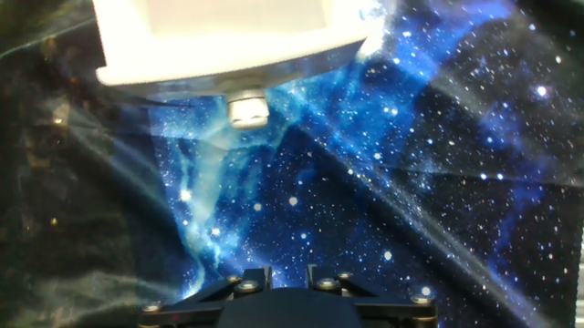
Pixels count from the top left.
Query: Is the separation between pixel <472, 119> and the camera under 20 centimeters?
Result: nope
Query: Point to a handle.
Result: <248, 110>
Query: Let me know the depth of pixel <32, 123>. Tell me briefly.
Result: About 42.9 centimeters.
